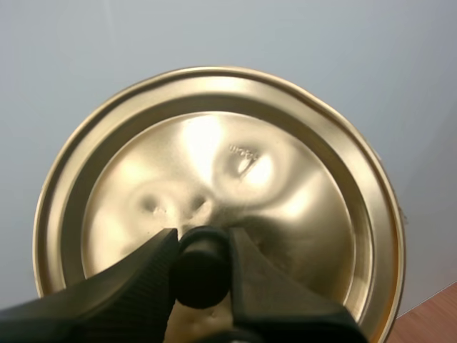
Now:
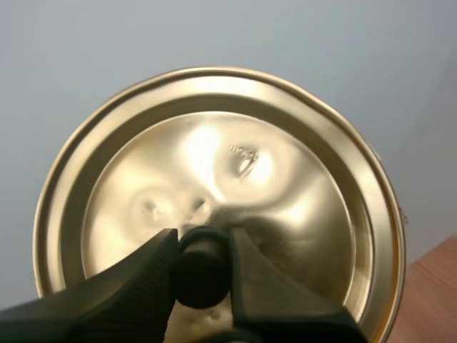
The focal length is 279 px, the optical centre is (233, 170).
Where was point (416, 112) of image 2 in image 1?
[422, 150]
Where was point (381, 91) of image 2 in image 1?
[388, 130]
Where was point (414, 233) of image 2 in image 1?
[423, 265]
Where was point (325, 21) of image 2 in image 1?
[337, 70]
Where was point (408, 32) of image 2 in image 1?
[412, 80]
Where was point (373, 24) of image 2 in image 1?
[380, 73]
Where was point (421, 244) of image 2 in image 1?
[431, 277]
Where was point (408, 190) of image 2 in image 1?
[415, 222]
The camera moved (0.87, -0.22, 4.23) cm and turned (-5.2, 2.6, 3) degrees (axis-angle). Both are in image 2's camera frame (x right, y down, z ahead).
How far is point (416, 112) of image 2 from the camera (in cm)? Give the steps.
In image 1: (422, 150)
Lens distortion: small
With the camera's turn undone = (422, 150) rotated by (5.2, -2.6, -3) degrees = (404, 116)
Shift in x = 404 - 416 = -12 px
Pixels from centre = 404 - 233 = 171 px
Depth = (focal length × move right - pixels from centre × move ahead) / shift = (279 × 0.87 - 171 × 4.23) / (-12) = (242.73 - 723.33) / (-12) = -480.6 / (-12) = 40.1 cm
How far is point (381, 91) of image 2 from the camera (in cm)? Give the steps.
In image 1: (388, 130)
Lens distortion: small
With the camera's turn undone = (388, 130) rotated by (5.2, -2.6, -3) degrees = (372, 97)
Shift in x = 372 - 381 = -9 px, too small to triangulate
Depth by eye ≈ 36.1 cm
